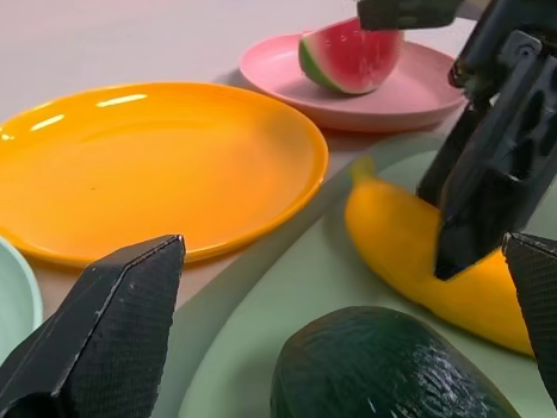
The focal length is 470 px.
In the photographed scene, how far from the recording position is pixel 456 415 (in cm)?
10.4

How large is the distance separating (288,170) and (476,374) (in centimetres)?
17.7

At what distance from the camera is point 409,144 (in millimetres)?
314

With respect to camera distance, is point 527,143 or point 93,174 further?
point 93,174

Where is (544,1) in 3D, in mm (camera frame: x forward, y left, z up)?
(152, -89, 70)

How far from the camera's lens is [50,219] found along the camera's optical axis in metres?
0.239

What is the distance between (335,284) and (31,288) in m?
0.119

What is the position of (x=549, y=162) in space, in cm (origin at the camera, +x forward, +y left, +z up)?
(13.9, -8.3, 1.4)

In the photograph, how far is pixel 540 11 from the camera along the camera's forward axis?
15.2 centimetres

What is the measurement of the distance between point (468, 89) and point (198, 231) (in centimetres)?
13.9

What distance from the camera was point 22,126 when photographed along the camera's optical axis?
0.300 metres

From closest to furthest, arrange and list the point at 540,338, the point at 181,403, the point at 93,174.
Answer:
the point at 540,338
the point at 181,403
the point at 93,174

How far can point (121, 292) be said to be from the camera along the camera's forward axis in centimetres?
7.3

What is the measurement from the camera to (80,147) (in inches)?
11.92

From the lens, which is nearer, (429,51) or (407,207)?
(407,207)

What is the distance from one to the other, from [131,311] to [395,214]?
0.144 meters

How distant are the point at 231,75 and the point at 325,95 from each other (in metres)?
0.094

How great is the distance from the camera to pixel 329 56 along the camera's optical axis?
34.9cm

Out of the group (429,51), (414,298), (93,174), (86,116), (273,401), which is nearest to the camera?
(273,401)

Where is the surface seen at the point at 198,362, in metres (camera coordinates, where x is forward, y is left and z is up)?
(0.170, 0.029, -0.055)

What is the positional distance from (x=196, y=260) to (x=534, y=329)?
0.493 ft

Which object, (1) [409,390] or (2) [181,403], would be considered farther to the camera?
(2) [181,403]

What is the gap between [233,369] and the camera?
0.166m
